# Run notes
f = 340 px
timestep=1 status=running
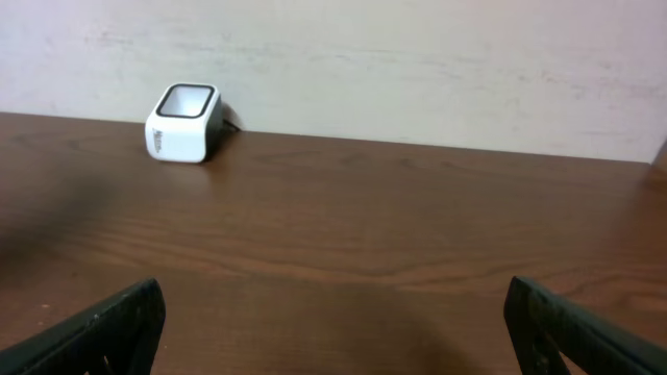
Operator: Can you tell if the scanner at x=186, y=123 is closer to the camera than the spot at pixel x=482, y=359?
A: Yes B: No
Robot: B
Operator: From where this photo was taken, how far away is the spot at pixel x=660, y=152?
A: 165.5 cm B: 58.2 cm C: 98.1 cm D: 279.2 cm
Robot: B
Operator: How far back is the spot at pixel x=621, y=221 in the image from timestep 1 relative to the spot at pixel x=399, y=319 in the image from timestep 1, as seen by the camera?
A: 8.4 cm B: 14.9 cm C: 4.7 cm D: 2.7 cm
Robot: B
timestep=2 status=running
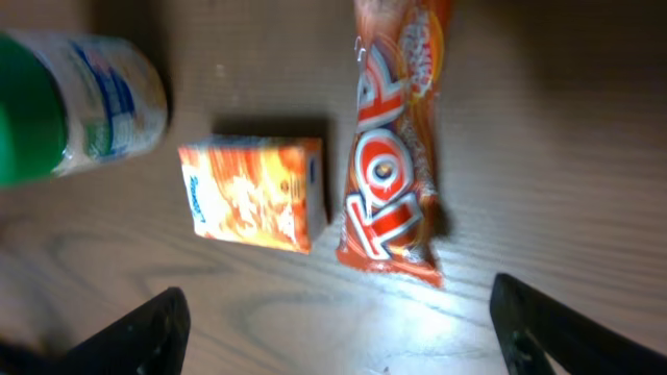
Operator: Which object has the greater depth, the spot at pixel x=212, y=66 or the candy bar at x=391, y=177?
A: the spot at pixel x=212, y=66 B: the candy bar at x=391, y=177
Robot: A
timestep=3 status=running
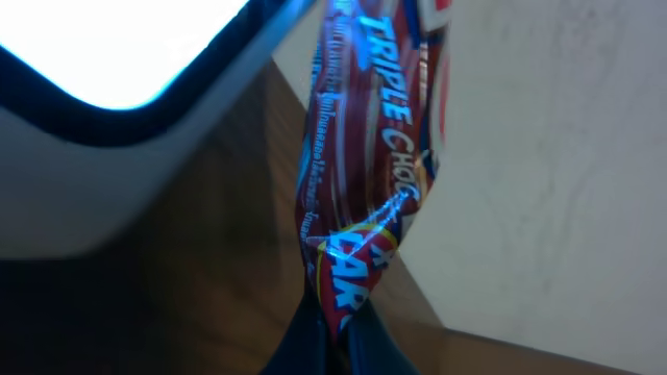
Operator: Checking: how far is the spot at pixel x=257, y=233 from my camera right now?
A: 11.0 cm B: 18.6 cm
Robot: B
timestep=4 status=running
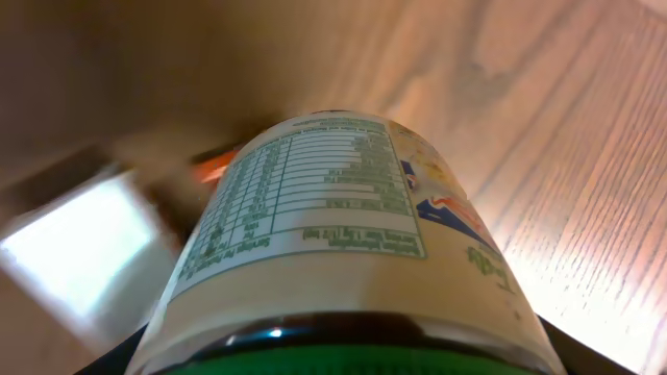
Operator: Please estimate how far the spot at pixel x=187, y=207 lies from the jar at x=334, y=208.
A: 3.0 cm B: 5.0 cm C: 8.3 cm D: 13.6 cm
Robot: D
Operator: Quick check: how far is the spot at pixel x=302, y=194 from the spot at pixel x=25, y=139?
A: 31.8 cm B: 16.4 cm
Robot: B
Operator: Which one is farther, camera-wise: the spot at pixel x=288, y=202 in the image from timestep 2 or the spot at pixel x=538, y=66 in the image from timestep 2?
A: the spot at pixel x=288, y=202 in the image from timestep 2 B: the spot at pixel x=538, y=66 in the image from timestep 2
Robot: A
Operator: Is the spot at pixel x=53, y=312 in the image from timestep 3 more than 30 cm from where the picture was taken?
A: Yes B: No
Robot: B
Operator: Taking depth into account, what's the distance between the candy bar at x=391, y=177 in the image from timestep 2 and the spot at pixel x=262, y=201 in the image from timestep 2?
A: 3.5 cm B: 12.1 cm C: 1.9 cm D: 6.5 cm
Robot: D
